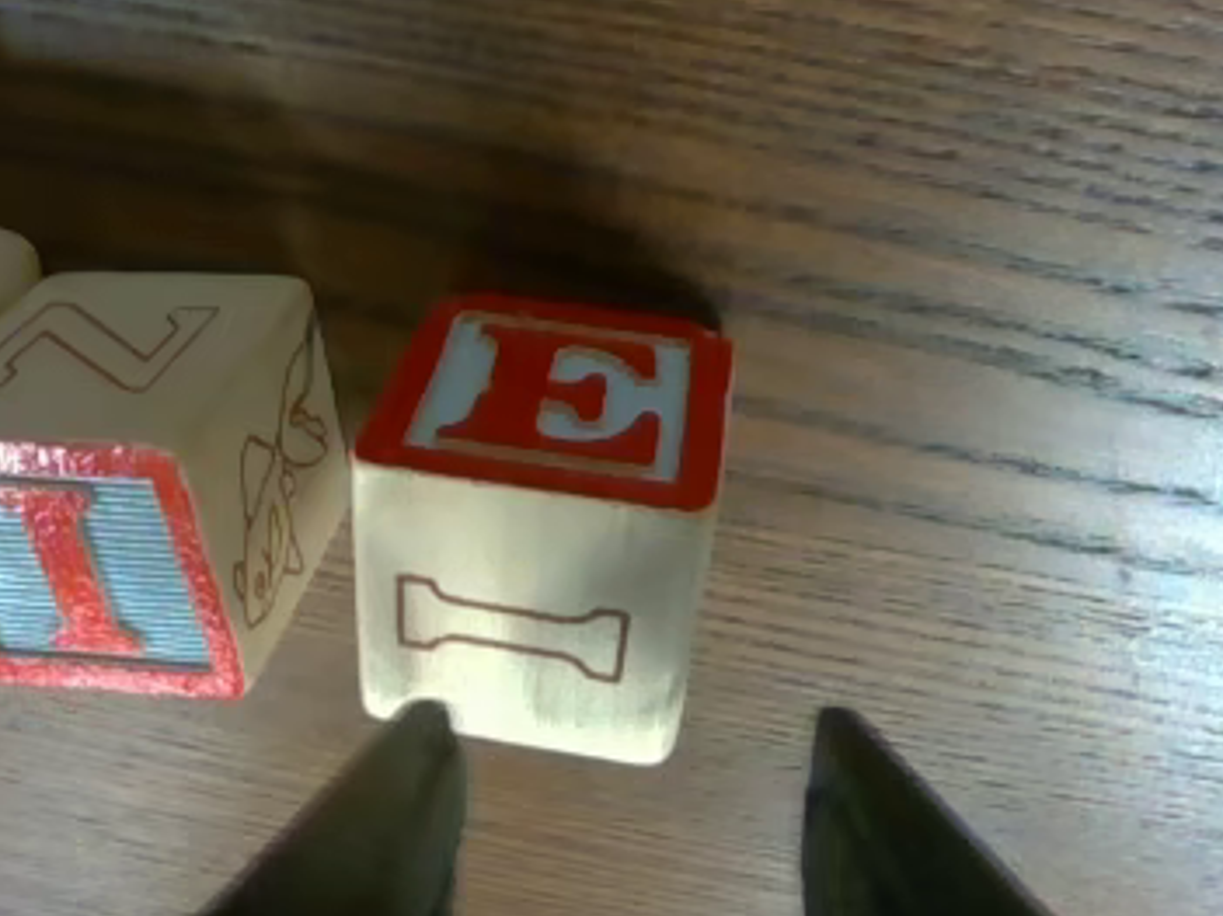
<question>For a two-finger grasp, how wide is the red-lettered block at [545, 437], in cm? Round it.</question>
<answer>3</answer>
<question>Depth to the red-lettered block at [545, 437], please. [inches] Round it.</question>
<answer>4</answer>
